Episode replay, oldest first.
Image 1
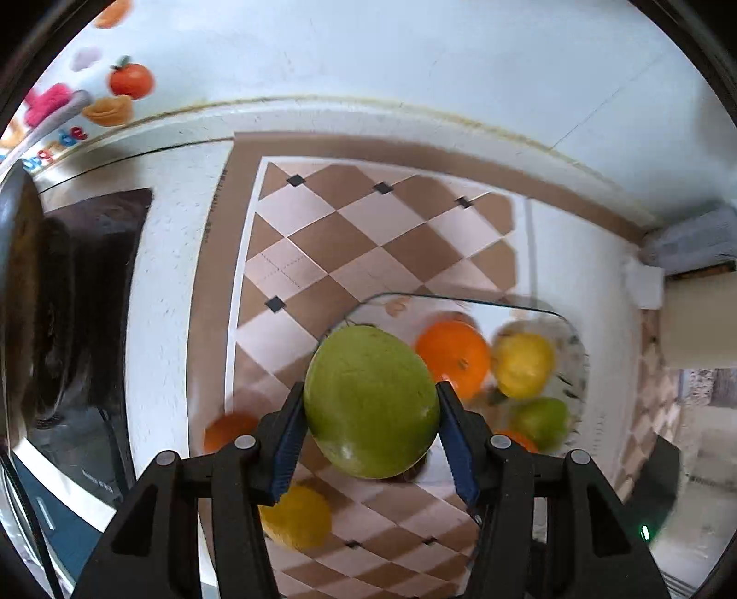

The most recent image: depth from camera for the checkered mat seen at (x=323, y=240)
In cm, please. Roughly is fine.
24 cm.
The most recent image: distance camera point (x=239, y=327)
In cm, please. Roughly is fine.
22 cm.
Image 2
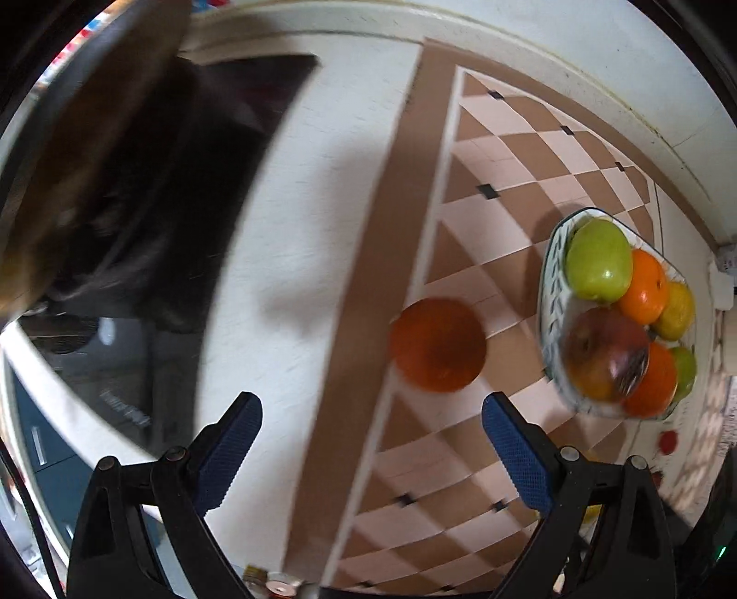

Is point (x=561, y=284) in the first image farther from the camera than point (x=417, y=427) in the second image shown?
Yes.
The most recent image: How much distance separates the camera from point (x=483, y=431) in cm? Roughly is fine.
18 cm.
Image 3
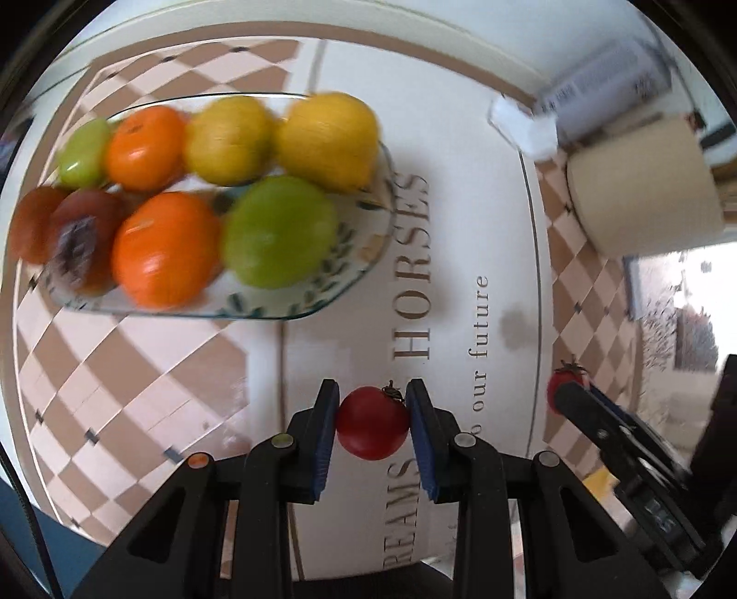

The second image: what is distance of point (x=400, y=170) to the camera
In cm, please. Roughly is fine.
18 cm.
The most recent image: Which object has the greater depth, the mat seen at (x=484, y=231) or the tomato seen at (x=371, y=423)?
The mat.
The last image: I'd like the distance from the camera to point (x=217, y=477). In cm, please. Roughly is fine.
6 cm.
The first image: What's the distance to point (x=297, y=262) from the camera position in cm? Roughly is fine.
23 cm.
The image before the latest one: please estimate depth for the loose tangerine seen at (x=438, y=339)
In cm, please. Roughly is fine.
13 cm.
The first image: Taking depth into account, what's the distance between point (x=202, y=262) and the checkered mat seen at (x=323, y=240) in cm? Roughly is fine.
12 cm.
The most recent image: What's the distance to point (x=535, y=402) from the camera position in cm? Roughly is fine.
23 cm.
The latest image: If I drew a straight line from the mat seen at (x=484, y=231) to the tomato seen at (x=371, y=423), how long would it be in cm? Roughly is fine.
19 cm.
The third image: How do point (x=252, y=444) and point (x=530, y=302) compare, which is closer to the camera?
Point (x=252, y=444).
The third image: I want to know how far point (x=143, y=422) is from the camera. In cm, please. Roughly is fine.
14 cm.
